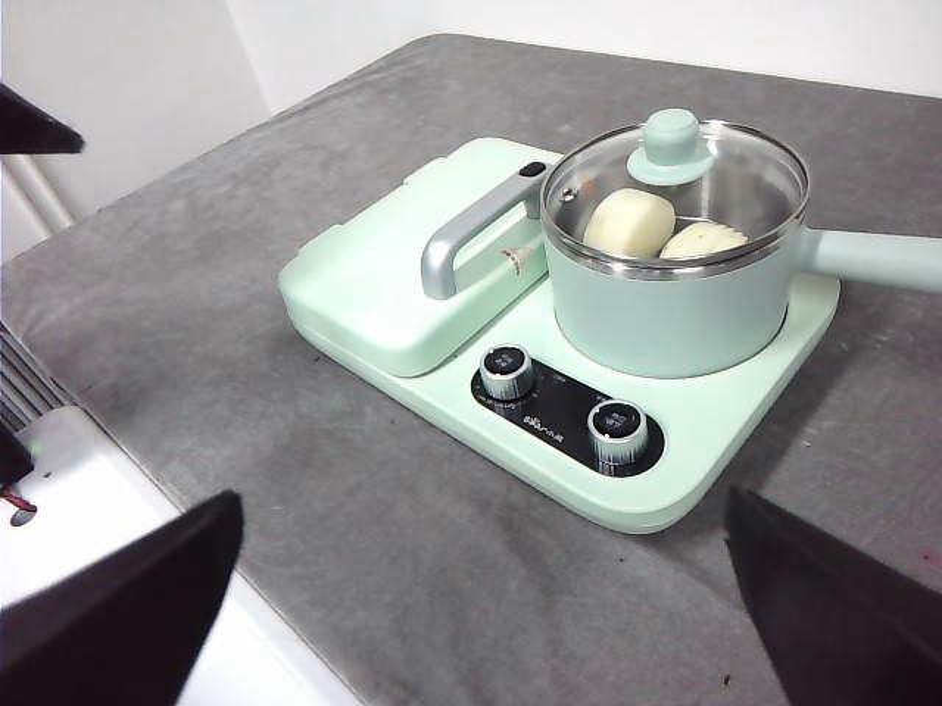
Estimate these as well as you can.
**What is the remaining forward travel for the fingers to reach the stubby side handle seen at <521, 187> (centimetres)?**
37.9 cm

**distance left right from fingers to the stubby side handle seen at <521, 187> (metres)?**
right by 0.028 m

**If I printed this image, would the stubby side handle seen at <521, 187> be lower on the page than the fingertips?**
no

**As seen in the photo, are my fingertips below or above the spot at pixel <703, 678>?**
above

